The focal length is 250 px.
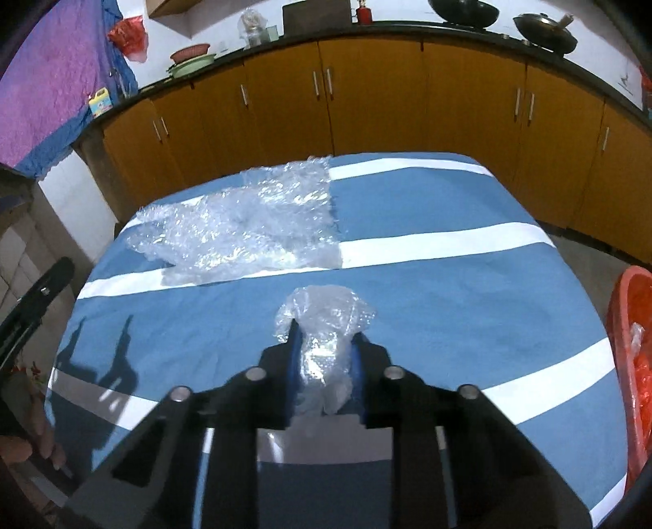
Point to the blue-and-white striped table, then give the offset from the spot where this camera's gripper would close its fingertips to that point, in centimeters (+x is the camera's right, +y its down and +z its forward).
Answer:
(428, 293), offset (6.8, -1.8, 2.7)

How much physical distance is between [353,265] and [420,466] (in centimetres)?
15.1

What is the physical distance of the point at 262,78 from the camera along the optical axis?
840mm

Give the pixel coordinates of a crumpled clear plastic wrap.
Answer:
(326, 313)

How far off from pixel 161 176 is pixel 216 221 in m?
1.19

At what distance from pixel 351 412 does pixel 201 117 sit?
1501 millimetres

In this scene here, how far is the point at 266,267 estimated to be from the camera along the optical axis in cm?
19.4

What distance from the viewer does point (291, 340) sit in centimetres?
9.8

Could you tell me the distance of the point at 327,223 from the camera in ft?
0.58

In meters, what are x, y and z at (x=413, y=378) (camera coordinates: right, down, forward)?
(0.029, 0.037, 0.073)

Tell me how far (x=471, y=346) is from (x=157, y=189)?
4.473 ft

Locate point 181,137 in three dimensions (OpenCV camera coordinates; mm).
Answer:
(-747, -671, 1033)

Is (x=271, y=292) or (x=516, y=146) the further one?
(x=516, y=146)

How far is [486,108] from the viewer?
23.88 inches

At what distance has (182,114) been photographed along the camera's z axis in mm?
978

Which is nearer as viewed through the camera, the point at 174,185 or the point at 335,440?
the point at 335,440

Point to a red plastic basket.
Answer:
(630,366)

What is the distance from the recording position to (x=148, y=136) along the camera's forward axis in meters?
0.85

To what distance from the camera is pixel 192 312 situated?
17.4cm

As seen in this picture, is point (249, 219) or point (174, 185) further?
point (174, 185)
